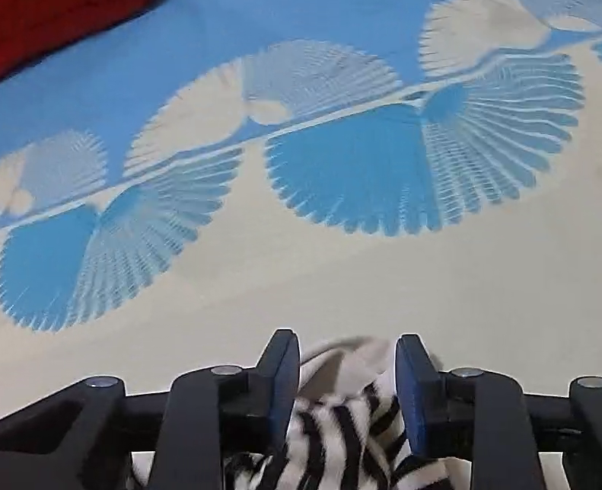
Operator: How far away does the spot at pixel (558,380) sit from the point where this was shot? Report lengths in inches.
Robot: 10.6
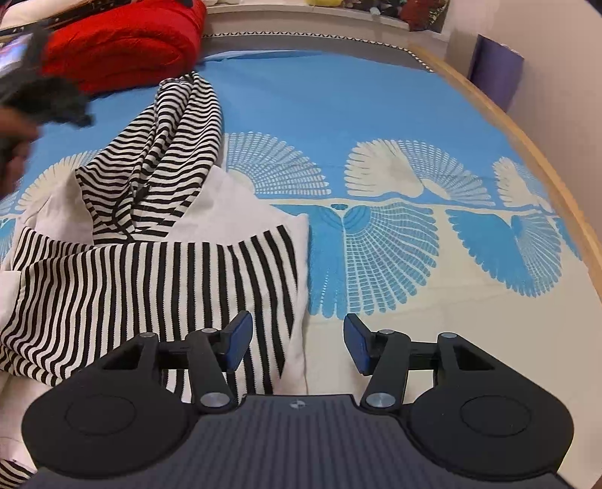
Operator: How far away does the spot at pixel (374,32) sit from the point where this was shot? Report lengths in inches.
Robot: 35.3
